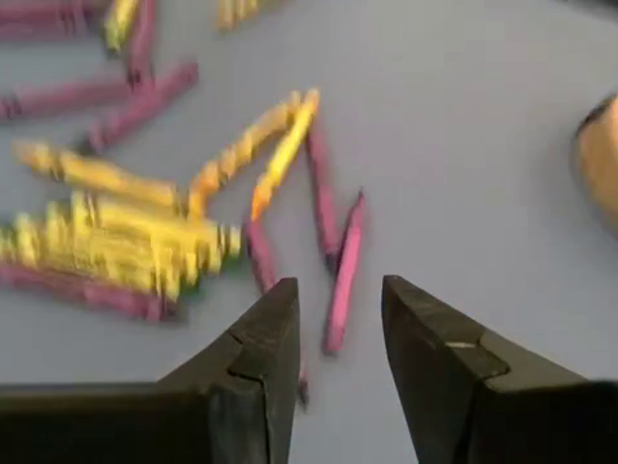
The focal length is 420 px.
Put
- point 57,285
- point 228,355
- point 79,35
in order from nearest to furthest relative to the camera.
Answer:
point 228,355, point 57,285, point 79,35

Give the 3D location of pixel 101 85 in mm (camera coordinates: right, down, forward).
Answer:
(-110, -77, 220)

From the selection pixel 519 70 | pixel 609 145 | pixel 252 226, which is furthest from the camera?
pixel 519 70

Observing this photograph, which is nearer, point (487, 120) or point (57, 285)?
point (57, 285)

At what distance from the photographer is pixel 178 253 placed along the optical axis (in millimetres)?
192

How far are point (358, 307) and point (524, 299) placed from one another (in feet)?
0.341

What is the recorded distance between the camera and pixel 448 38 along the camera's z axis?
1.129 ft

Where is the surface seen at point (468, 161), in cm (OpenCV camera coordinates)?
(10.6, -4.7, 28.2)

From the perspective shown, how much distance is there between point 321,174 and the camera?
0.236m

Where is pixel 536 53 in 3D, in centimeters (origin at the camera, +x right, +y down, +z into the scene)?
(19.8, -15.6, 37.1)

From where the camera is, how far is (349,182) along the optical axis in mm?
246

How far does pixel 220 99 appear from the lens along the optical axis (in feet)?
0.809

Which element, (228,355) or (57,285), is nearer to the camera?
(228,355)

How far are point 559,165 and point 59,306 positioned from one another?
1.068 feet

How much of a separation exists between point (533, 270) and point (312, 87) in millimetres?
178

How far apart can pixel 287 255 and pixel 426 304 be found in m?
0.131

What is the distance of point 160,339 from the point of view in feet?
0.585

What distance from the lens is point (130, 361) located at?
171 millimetres

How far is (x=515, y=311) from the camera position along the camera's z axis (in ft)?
0.780

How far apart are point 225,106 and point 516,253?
195mm

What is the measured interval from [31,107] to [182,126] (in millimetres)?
72

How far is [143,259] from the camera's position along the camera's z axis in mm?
186

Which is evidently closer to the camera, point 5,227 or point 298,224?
point 5,227
